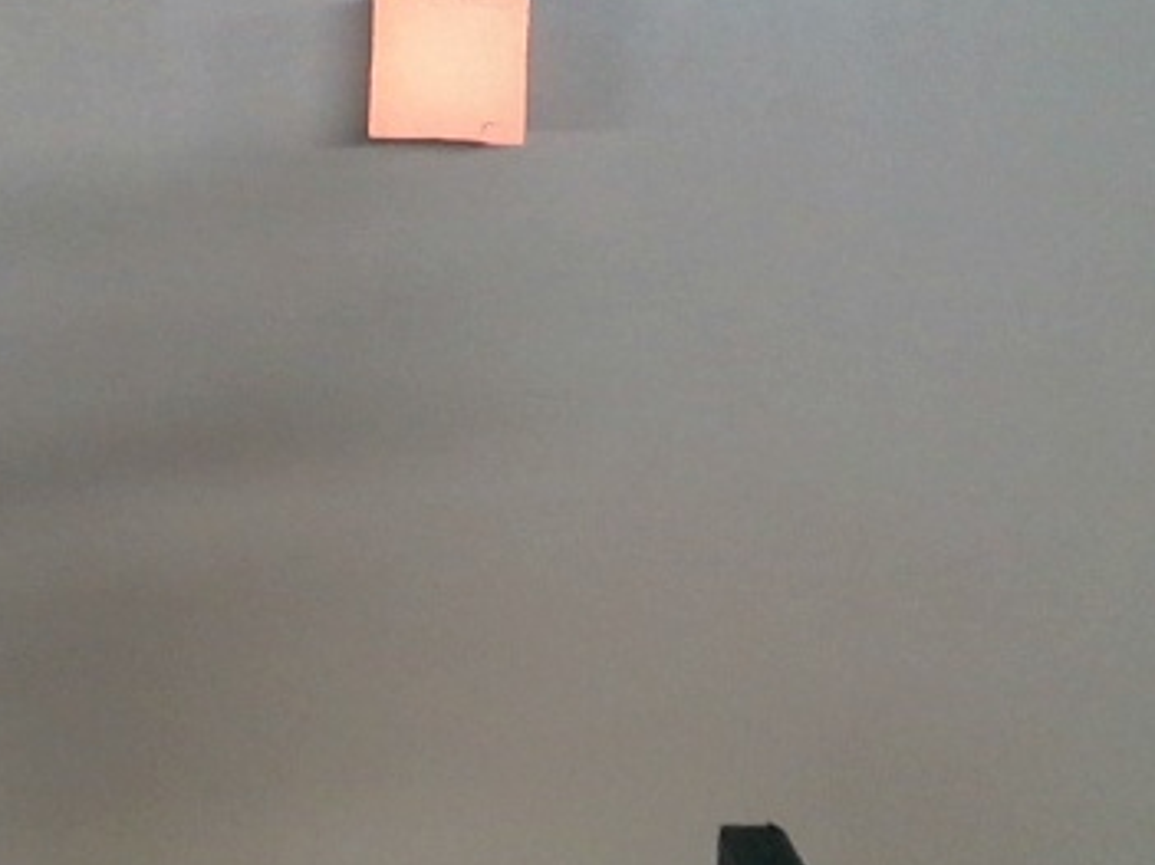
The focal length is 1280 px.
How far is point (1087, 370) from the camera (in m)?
0.600
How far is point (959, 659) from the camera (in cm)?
64.7
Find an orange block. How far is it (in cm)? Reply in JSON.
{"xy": [445, 47], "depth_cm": 55.2}
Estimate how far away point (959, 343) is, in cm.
59.7
